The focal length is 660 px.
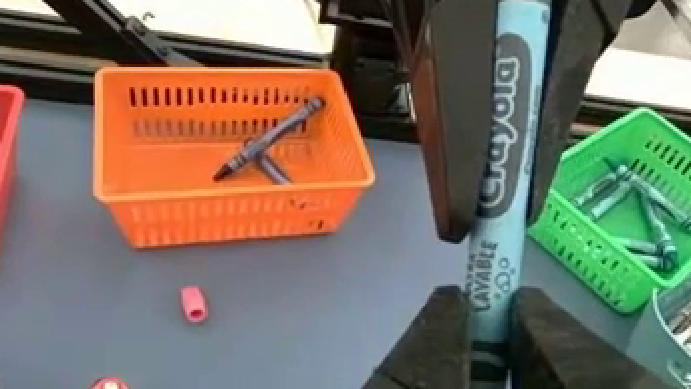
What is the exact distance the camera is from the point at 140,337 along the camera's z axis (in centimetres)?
36.1

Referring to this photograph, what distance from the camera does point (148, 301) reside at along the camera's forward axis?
0.378 m

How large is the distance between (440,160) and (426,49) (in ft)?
0.061

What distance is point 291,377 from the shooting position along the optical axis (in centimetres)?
35.6

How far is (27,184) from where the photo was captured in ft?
1.391

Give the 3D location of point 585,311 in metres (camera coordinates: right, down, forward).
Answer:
(0.159, 0.077, 0.414)

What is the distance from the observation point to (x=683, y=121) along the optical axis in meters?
0.569

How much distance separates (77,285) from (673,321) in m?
0.368

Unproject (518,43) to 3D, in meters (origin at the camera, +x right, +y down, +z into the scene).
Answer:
(0.028, -0.024, 0.103)

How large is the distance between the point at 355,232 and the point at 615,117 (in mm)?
287

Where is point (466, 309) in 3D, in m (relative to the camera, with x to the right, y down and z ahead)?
(0.018, 0.017, 0.094)

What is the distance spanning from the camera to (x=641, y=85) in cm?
62.8

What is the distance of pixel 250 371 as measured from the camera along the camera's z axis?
355mm

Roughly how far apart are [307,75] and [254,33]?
133mm

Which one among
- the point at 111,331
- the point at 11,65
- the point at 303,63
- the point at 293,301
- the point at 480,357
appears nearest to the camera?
the point at 480,357

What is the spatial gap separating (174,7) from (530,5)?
1.695ft

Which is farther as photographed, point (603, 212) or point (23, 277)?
point (603, 212)

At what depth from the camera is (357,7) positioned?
0.432 meters

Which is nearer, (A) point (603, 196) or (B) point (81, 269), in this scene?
(B) point (81, 269)

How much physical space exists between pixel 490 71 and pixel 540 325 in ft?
0.136

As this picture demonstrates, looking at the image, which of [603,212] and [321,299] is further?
[603,212]

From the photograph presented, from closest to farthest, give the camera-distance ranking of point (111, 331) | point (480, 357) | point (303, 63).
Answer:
point (480, 357) → point (111, 331) → point (303, 63)

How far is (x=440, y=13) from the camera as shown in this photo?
0.106 m
